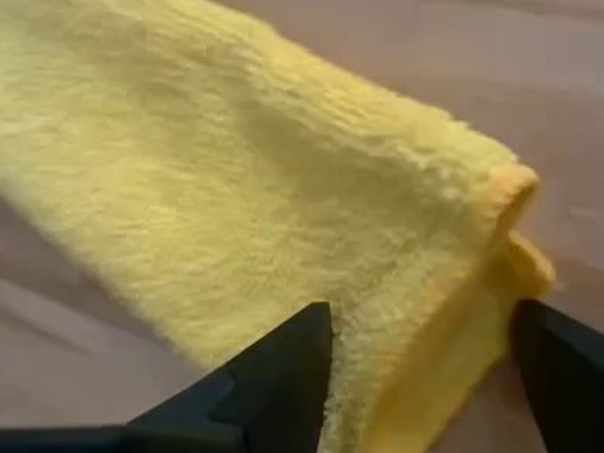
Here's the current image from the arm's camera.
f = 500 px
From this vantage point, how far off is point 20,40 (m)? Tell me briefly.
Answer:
Estimated at 0.169 m.
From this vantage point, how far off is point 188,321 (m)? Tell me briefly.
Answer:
Estimated at 0.132 m.
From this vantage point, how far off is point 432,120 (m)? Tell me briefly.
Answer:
Estimated at 0.102 m.
